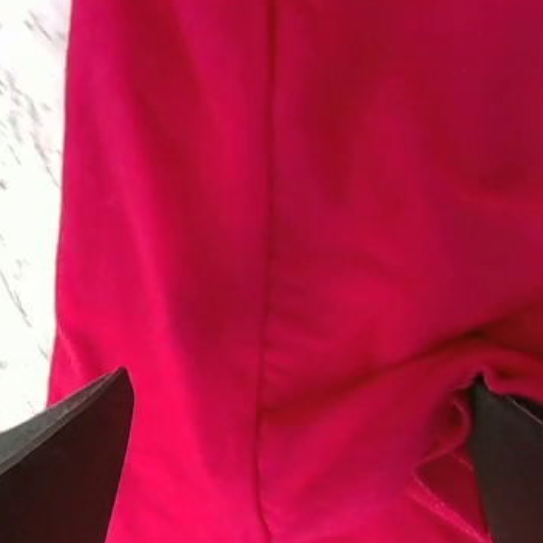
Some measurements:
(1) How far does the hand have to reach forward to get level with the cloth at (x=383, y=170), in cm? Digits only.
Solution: 3.3
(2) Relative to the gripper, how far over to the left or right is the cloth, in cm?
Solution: right: 2.1
